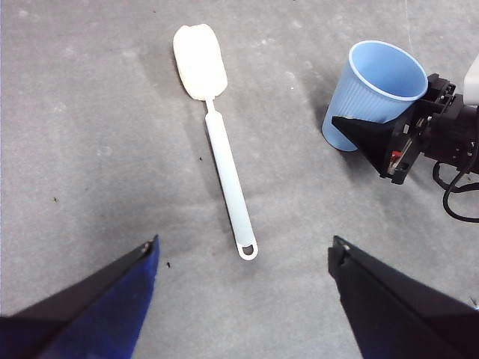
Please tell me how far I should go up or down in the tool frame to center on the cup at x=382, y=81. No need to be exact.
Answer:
up by 4 cm
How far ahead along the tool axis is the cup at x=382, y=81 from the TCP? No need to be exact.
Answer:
27 cm
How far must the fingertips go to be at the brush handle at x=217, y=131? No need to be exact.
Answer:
25 cm
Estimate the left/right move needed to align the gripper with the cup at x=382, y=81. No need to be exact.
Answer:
right by 15 cm
